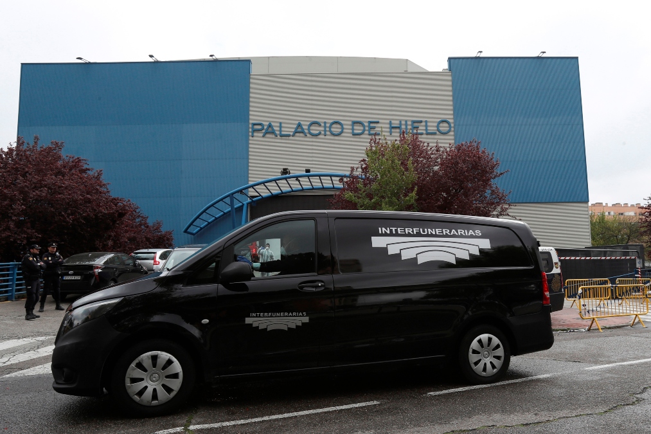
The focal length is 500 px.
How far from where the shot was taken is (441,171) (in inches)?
641

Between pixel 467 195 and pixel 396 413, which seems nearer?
pixel 396 413

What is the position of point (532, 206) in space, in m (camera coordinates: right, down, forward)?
(12.93, -0.64, 31.20)

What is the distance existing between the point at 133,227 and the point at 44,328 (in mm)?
17927

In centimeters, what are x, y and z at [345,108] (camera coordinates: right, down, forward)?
(127, -688, 3184)

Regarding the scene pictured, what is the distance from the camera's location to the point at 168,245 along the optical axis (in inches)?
1178

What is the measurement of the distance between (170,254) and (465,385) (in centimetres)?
911

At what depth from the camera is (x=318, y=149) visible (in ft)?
104

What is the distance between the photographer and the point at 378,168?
52.3ft

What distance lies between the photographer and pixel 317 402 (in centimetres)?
486

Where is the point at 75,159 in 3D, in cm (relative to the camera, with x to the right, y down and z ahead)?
(-1092, -250, 2181)

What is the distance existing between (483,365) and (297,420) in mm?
2299

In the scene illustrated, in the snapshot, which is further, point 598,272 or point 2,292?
point 598,272

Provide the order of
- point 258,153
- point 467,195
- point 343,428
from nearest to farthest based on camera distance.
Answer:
point 343,428 < point 467,195 < point 258,153

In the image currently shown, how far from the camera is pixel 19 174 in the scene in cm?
1812

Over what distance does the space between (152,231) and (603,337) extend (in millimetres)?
25398

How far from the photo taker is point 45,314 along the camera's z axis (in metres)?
12.6

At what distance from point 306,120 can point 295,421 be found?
28659mm

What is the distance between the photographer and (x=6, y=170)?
711 inches

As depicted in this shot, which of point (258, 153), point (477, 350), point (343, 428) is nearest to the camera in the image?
point (343, 428)

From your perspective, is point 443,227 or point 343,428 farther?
point 443,227

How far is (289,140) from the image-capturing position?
31.7 metres

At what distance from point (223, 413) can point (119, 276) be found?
11740 millimetres
